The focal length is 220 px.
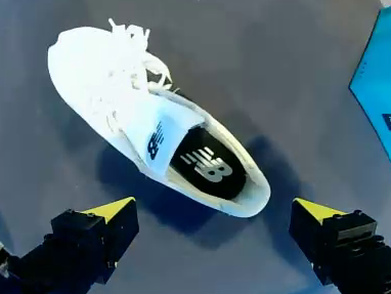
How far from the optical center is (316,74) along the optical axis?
30.1 centimetres

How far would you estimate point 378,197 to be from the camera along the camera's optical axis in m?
0.390

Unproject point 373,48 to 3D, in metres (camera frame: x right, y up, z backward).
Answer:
(0.356, 0.190, -0.290)

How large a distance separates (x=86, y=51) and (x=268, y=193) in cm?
22.6

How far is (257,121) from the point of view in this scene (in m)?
0.295

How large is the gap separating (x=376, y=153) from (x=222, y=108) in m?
0.389

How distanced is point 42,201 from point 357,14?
0.689 meters

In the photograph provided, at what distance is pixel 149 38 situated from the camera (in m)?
0.251

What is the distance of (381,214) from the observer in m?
0.408

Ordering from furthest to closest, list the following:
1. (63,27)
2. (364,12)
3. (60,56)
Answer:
1. (364,12)
2. (63,27)
3. (60,56)

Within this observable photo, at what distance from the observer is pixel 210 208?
1.000 feet

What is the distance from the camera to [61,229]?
7.3 cm

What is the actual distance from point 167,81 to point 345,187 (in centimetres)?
38.7

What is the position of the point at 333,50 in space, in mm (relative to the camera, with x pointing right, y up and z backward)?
(246, 169, -301)

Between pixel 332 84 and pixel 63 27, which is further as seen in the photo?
pixel 332 84

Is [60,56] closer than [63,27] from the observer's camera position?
Yes

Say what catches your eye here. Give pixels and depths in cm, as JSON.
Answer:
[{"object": "shoe", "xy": [155, 133], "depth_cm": 14.9}]

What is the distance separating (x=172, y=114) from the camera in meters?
0.146
